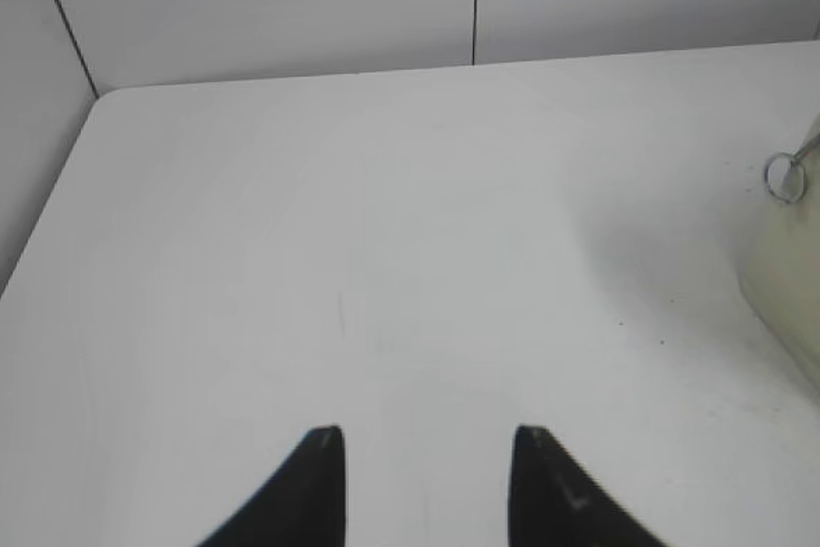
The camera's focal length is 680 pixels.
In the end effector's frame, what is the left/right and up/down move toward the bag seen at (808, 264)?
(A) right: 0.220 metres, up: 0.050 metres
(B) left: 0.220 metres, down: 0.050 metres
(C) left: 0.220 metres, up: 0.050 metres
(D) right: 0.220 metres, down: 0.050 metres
(D) right: 0.220 metres, down: 0.050 metres
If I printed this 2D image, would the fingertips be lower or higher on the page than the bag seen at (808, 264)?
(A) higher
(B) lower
(B) lower
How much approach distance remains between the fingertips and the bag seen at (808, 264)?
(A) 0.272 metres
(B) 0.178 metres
(A) 0.272 metres
